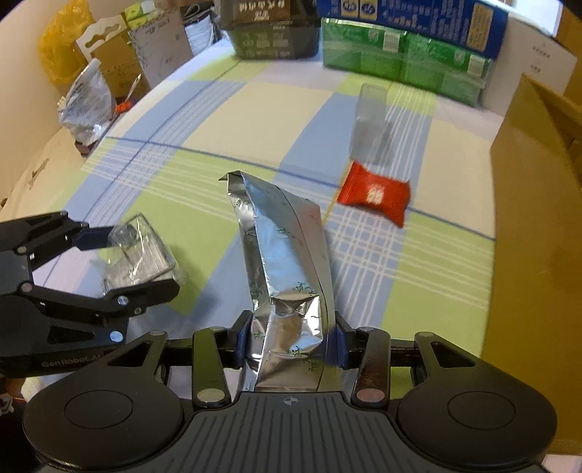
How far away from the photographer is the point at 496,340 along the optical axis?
0.15 meters

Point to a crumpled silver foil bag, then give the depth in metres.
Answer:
[287, 277], 0.111 metres

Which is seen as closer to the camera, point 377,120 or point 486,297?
point 486,297

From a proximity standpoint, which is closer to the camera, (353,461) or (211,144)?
(353,461)

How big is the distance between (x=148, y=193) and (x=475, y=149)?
0.40 m

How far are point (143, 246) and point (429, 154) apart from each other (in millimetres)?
298

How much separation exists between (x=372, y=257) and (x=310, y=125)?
0.18 meters

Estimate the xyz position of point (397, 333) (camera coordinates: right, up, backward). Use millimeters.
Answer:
(80, -61, -188)

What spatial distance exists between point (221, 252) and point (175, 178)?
0.12 meters

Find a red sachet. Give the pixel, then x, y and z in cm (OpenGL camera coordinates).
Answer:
(375,197), at (7.4, 4.8, -22.7)

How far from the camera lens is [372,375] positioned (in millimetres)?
66

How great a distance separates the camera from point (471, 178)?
0.812ft

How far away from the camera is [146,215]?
10.40 inches

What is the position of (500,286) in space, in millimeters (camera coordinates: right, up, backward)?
(173, -28, -175)

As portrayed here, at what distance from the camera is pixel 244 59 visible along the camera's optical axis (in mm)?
415

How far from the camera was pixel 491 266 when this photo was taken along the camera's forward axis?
202mm

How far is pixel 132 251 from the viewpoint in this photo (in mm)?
171

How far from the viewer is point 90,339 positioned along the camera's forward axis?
0.325ft
